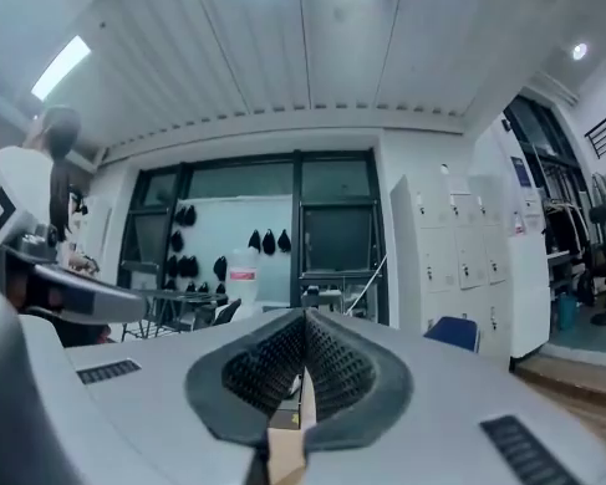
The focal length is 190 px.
Please tell me whether the spot at (214, 246) or the spot at (320, 115) is farther from the camera.
(a) the spot at (214, 246)
(b) the spot at (320, 115)
Answer: a
The spot at (468, 185) further away than the spot at (223, 259)?
(a) Yes
(b) No
Answer: b
Estimate the true distance between the spot at (320, 115) and the spot at (223, 259).
(a) 2.3m
(b) 4.0m
(c) 1.4m
Answer: a
Compare the spot at (392, 163) with the spot at (351, 177): which one is closer to the camera?
(a) the spot at (351, 177)
(b) the spot at (392, 163)
Answer: b
From the camera, how far is the spot at (197, 287)?
(a) 1.4m
(b) 0.9m
(c) 2.4m
Answer: c
